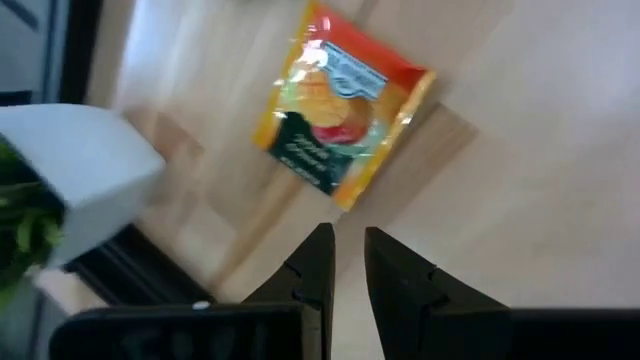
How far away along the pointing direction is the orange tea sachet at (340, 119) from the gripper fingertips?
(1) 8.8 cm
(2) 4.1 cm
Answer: 1
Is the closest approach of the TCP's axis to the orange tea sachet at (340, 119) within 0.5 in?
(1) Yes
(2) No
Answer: 2
